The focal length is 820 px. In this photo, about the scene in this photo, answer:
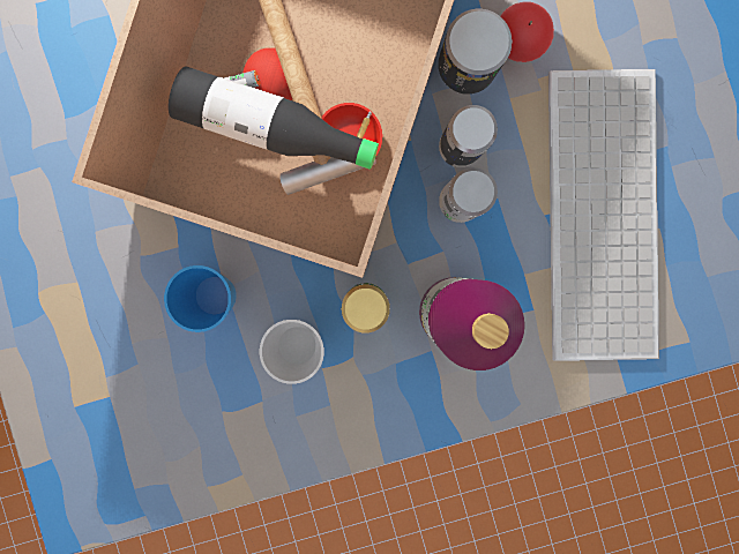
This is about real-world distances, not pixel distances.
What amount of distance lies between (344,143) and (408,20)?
225mm

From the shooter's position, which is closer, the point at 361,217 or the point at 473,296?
the point at 473,296

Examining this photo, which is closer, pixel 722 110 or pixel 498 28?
pixel 498 28

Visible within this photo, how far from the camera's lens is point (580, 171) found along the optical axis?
1.010 metres

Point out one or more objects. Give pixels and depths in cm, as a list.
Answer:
- can (365, 307): 89.5 cm
- cup (199, 298): 102.5 cm
- bottle (472, 322): 73.8 cm

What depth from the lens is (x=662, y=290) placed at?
1.029 m

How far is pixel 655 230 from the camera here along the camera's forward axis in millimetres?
1014

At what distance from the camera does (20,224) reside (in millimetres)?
1027

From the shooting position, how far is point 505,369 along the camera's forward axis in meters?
1.030

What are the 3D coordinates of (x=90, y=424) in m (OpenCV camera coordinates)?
(-0.349, 0.184, 1.030)

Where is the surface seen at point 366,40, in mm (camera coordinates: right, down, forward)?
(-4, -293, 1022)

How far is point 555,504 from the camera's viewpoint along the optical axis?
1683 millimetres

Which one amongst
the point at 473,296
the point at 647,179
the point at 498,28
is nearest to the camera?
the point at 473,296

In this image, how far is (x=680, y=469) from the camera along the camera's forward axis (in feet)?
5.519

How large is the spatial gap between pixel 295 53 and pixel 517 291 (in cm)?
39.5

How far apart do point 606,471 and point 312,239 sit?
3.178 feet

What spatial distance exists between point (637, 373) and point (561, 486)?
28.47 inches

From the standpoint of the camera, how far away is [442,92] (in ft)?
3.366
